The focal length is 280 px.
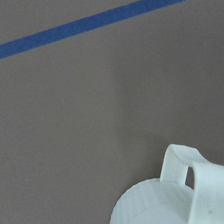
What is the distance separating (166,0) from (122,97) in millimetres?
78

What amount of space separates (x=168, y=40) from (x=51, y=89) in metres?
0.095

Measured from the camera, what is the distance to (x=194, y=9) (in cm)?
20.6

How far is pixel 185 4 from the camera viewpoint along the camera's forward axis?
0.674 ft

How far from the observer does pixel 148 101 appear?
20.9cm

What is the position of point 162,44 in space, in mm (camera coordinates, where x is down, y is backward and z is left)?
(-50, -207, -38)

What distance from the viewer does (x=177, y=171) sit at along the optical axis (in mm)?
199

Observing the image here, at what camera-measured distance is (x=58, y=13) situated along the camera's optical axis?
0.205m

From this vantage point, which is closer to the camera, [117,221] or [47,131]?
[117,221]

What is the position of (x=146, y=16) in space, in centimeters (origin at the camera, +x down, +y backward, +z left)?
(-7.0, -20.6, -2.5)

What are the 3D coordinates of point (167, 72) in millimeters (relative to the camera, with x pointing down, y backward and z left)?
(-30, -208, -42)

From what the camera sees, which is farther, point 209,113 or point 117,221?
point 209,113

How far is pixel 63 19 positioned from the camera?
8.08 inches

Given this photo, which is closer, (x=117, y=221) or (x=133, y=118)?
(x=117, y=221)

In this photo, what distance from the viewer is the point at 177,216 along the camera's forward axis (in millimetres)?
138

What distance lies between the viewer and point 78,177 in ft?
0.692

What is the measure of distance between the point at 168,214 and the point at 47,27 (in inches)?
5.98

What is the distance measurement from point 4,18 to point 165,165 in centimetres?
15.9

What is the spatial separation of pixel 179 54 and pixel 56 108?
100 millimetres

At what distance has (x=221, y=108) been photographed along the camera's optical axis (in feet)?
0.686
